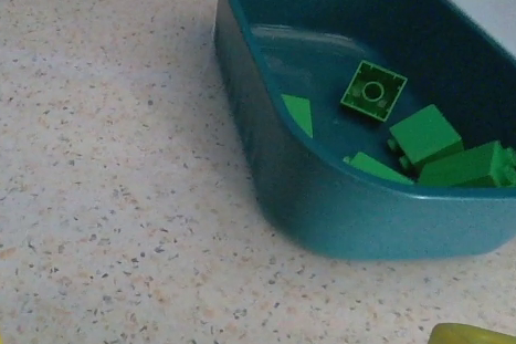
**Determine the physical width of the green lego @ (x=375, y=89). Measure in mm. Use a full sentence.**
To fit around the green lego @ (x=375, y=89), the fingers should spread 32 mm.

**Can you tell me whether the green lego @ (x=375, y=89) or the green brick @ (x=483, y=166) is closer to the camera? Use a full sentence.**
When the green lego @ (x=375, y=89) and the green brick @ (x=483, y=166) are compared by distance to the camera, the closer is the green brick.

